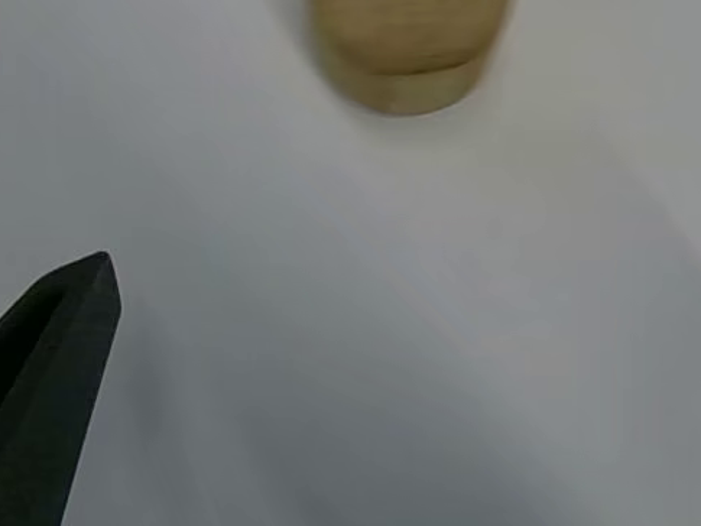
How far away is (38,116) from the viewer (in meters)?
0.17

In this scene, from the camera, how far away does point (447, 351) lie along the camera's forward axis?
0.17 m

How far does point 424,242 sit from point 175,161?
0.156 ft

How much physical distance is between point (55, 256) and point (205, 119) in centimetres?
3.6

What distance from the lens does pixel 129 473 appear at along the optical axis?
0.16 m

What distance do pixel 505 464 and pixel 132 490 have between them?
0.220 ft

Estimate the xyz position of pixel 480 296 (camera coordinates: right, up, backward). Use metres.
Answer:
(0.025, -0.007, -0.176)

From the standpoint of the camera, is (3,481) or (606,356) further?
(606,356)

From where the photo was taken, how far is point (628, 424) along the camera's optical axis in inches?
6.86

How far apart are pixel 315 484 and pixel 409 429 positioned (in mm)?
20

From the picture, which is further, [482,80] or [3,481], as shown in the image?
[482,80]

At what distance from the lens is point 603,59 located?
0.19m

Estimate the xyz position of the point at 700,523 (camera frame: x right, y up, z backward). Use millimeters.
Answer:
(66, -49, -171)

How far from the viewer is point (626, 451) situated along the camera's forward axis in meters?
0.17

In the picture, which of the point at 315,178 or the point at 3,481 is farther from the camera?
the point at 315,178

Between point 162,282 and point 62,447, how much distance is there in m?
0.06

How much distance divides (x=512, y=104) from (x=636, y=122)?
0.03 m

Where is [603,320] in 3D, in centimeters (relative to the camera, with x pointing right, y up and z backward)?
(4.9, -1.1, -17.8)

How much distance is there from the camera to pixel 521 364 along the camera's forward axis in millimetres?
175

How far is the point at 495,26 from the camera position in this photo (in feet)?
0.48

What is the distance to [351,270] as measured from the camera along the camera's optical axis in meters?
0.17
